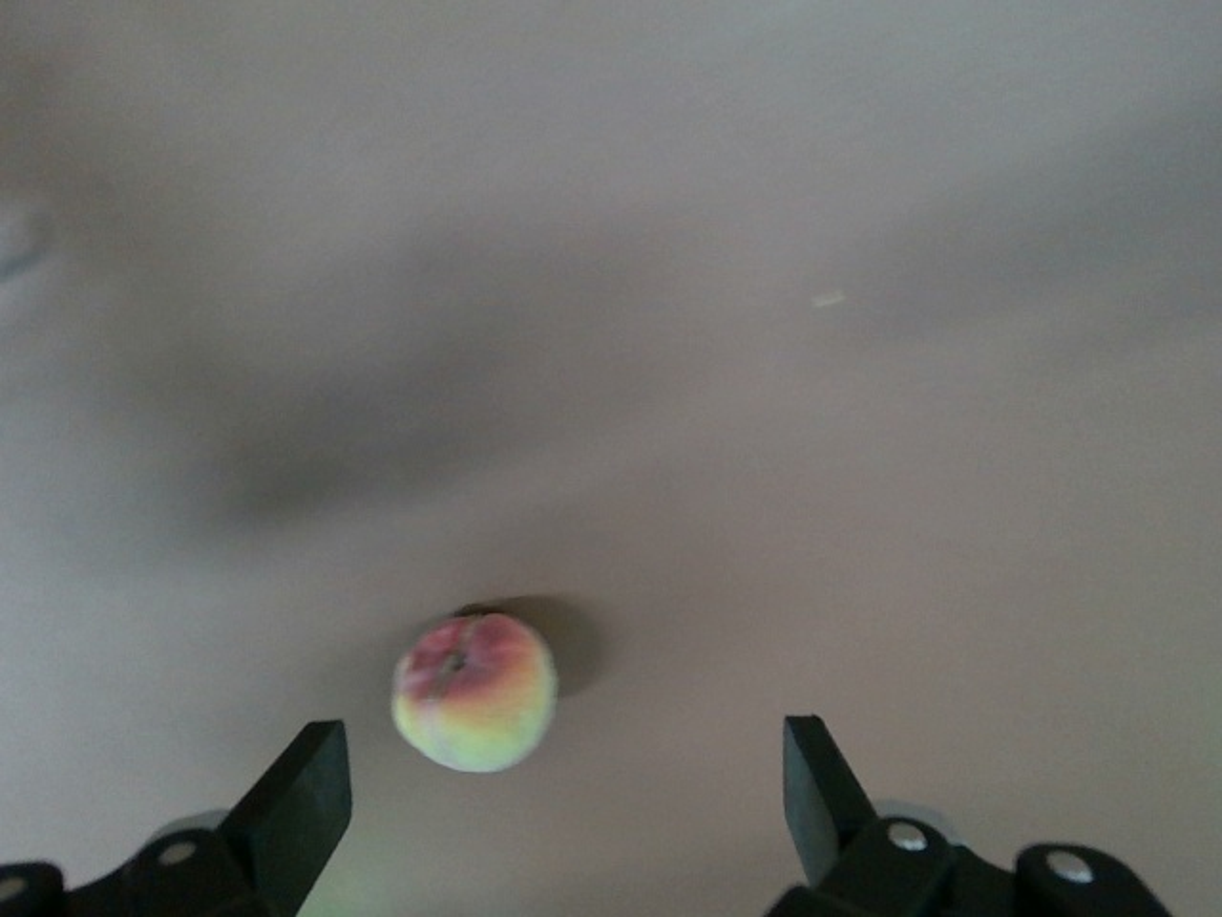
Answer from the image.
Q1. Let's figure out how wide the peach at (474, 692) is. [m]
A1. I'd say 0.080 meters.

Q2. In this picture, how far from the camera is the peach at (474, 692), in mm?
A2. It's roughly 346 millimeters from the lens.

